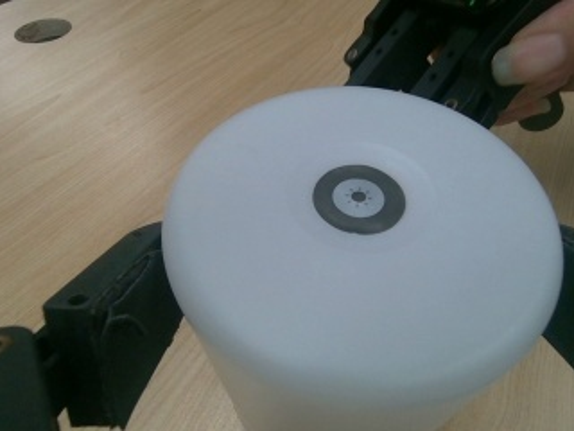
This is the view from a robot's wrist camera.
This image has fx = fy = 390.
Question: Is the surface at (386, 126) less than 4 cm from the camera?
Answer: nope

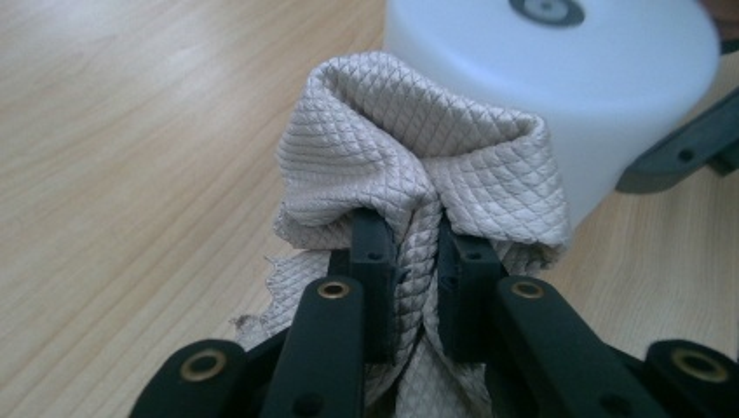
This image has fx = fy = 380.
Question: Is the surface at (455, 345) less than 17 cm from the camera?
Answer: yep

